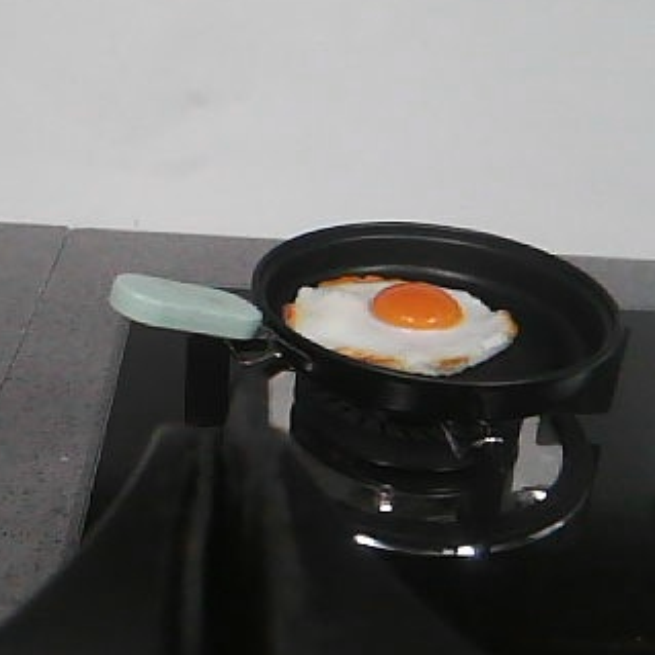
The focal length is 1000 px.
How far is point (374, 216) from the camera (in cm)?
74.5
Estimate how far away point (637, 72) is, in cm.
69.9
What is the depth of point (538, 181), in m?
0.733
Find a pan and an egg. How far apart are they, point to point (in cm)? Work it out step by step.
Pan: at (561, 319), depth ≈ 47.9 cm
Egg: at (428, 329), depth ≈ 45.9 cm
Offset in the image plane ≈ 6.7 cm
Depth offset = 47.9 - 45.9 = 2.0 cm
Distance = sqrt(offset in the image plane^2 + depth offset^2) = sqrt(6.7^2 + 2.0^2) = 7.0 cm
